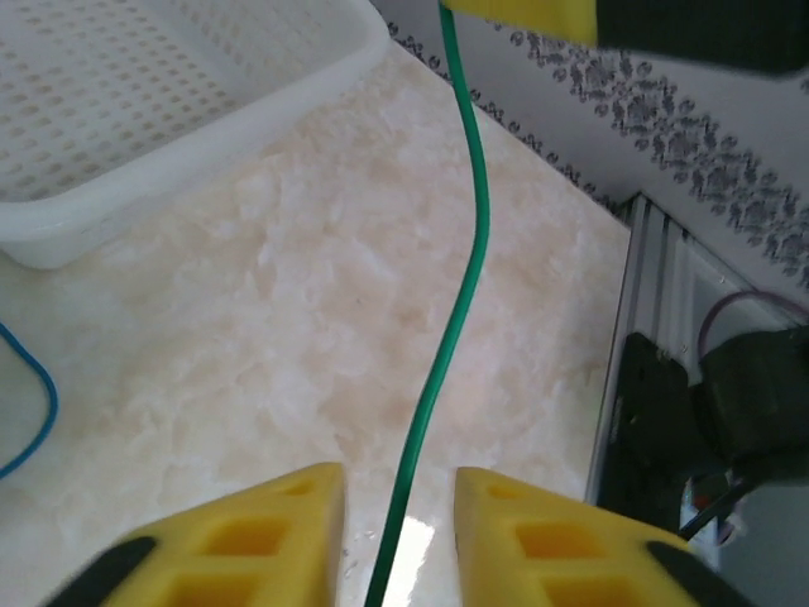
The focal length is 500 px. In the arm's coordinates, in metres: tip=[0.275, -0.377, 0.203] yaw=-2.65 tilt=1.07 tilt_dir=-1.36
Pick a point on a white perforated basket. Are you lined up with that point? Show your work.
White perforated basket: pixel (133, 98)
Going straight down, the gripper lands at: (221, 560)
Error right in the image ~ -0.109 m
Error up in the image ~ 0.261 m
Image right, in the arm's axes = (cos(yaw), sin(yaw)) = (cos(-2.65), sin(-2.65)) = (-0.882, -0.472)
Image up, in the arm's axes = (-sin(yaw), cos(yaw)) = (0.472, -0.882)
Move = error right * image right + error up * image up = -0.109 * (-0.882, -0.472) + 0.261 * (0.472, -0.882) = (0.219, -0.179) m
New position = tip + move = (0.275, -0.377) + (0.219, -0.179) = (0.494, -0.556) m
Distance to move = sqrt(0.219**2 + (-0.179)**2) = 0.283 m
Lined up (within 0.02 m)? 0.283 >= 0.02, so no
